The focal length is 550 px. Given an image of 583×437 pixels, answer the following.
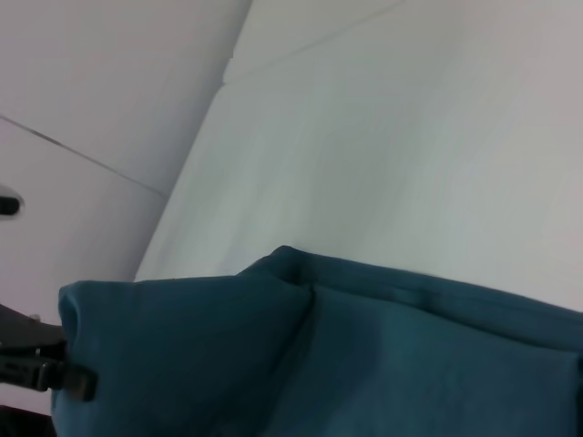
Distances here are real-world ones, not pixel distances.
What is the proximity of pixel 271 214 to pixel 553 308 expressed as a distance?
1.194 feet

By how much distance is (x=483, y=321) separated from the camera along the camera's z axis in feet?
1.070

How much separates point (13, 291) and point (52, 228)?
129 mm

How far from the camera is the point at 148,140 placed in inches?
42.39

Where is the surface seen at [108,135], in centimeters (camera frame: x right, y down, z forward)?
(-35.3, -16.3, 104.4)

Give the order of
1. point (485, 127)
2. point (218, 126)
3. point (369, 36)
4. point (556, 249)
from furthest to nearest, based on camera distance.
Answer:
point (218, 126) → point (369, 36) → point (485, 127) → point (556, 249)

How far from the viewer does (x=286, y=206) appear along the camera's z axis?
0.591 meters

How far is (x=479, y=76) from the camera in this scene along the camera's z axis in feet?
1.398

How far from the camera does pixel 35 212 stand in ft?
3.313

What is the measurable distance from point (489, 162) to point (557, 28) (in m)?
0.102

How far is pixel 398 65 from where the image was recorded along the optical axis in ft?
1.723

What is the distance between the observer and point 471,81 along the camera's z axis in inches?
16.97

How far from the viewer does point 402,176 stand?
1.483 feet

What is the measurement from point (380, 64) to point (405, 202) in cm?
18.4

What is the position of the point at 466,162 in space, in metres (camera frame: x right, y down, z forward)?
(0.122, -0.043, 0.398)

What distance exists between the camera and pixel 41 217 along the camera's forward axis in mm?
1016

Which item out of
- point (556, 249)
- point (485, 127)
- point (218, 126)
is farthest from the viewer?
point (218, 126)

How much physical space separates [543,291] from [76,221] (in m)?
0.922

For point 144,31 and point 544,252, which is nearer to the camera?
point 544,252

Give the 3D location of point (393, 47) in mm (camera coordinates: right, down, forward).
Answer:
(95, -171, 544)

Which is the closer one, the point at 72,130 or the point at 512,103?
the point at 512,103

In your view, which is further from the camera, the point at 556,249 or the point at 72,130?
the point at 72,130

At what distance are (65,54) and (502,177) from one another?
0.865 meters
